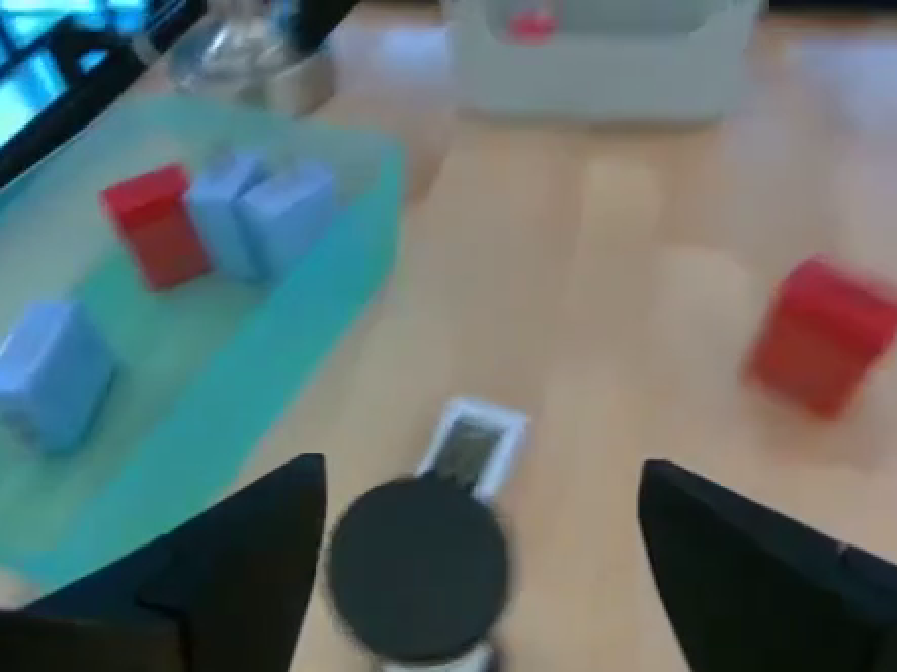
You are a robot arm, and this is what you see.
**Give the depth of the black round cap @ x=420, y=545 relative to the camera.**
15.8 cm

**Compute the up-down displacement of the black round cap @ x=420, y=545 from the gripper's pointing axis in the gripper's frame.**
down: 3.8 cm

**How far laterally do the gripper fingers have to travel to be aligned with the black round cap @ x=420, y=545?**
left: 1.0 cm

**Tell me the sideways distance I'd have to cover to line up with the blue block @ x=45, y=377.**
left: 17.4 cm

**gripper pushed 30 cm where it points... still short of the blue block @ x=45, y=377?**
no

